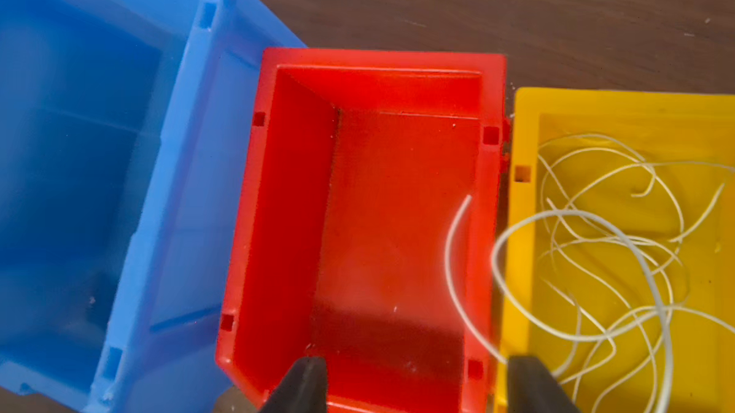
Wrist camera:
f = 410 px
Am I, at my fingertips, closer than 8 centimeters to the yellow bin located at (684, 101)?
no
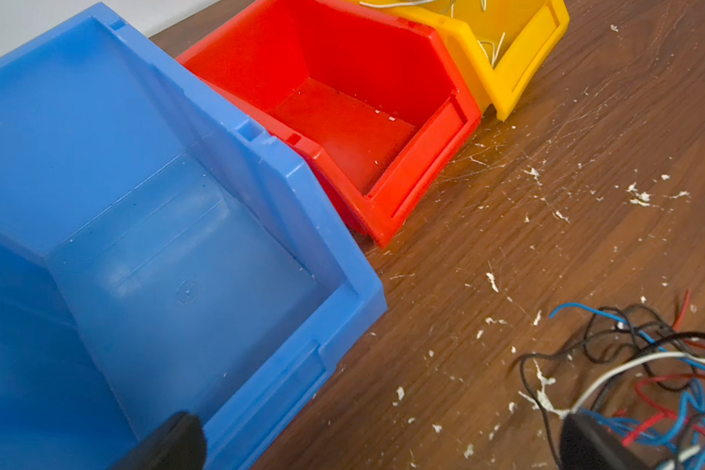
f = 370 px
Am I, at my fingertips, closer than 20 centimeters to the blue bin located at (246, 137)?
yes
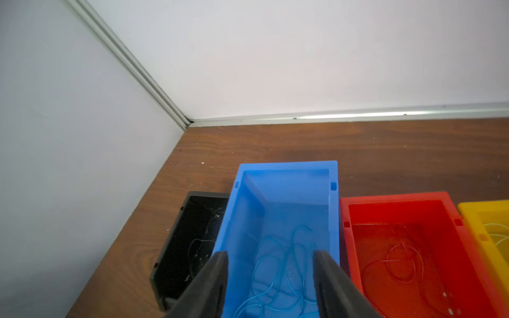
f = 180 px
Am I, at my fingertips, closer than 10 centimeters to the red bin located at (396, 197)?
no
